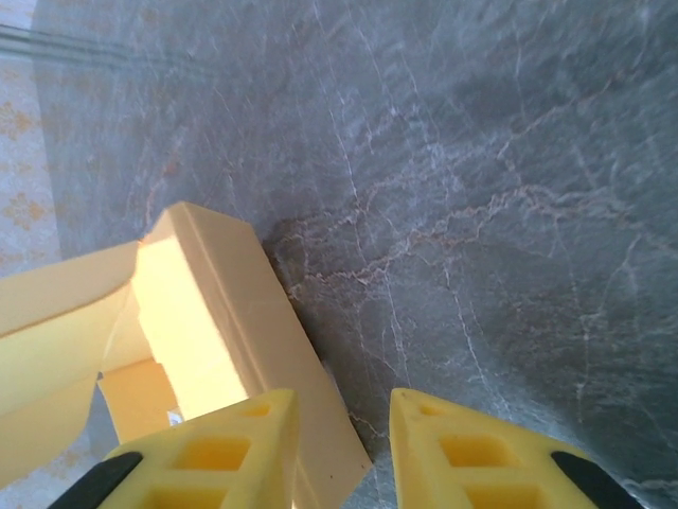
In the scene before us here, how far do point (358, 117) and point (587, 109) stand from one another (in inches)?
2.48

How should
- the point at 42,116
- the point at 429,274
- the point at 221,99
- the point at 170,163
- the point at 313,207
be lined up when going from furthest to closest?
the point at 42,116 > the point at 170,163 > the point at 221,99 > the point at 313,207 > the point at 429,274

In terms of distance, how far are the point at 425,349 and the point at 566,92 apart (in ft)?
0.234

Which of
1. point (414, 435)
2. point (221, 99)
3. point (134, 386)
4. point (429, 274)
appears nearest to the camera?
point (414, 435)

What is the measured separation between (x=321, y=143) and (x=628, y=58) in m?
0.087

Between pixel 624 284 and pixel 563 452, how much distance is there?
1.34 inches

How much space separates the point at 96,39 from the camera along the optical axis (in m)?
0.328

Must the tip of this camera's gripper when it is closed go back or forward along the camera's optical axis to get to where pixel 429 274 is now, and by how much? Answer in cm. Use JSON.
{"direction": "forward", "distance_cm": 1.8}

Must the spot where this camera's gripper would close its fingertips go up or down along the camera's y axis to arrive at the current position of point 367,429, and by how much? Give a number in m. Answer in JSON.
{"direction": "down", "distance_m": 0.025}

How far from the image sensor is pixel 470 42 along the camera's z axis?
9.4 centimetres

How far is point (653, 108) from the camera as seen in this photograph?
0.071m

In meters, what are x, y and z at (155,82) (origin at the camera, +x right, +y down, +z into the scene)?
(-0.112, -0.100, 0.244)

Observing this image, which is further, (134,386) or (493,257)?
(134,386)

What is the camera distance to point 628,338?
0.078 meters

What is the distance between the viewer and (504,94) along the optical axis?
90 millimetres

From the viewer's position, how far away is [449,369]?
0.110m

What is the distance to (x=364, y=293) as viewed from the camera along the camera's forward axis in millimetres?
131

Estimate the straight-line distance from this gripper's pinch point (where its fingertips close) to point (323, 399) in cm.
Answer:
4.7

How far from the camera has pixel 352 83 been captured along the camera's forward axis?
12.4 centimetres

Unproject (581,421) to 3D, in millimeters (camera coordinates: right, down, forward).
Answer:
(50, 36, 86)

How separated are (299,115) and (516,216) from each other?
86 millimetres

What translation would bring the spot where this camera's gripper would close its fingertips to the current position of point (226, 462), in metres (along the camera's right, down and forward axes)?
(-0.021, 0.002, -0.020)

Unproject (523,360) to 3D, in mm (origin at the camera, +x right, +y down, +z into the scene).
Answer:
(41, 25, 94)

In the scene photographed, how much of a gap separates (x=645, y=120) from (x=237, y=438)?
90 millimetres

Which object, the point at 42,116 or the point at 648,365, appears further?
the point at 42,116

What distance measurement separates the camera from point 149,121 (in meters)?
0.259

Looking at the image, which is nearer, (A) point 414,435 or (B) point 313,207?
(A) point 414,435
